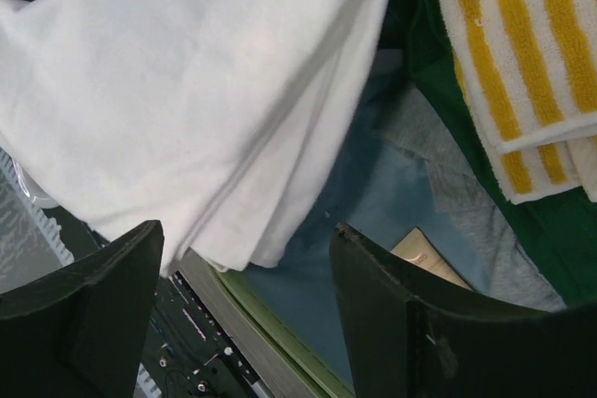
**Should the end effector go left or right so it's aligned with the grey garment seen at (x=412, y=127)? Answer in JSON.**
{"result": "right"}

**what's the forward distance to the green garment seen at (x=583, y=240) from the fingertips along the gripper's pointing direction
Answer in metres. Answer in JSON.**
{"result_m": 0.029}

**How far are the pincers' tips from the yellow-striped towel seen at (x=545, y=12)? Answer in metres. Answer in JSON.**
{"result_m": 0.160}

